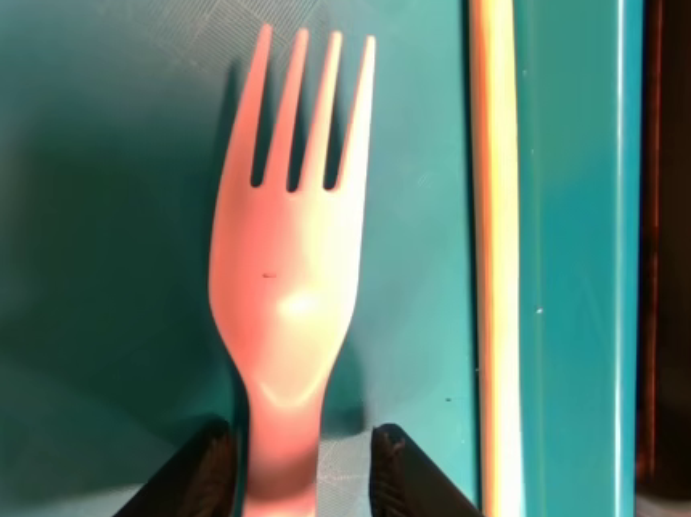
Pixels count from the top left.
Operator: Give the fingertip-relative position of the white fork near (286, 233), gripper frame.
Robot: left 0.002 m; up 0.040 m; forward 0.005 m
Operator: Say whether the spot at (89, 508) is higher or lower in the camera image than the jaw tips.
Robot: lower
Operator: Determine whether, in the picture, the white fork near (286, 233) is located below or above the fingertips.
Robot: above
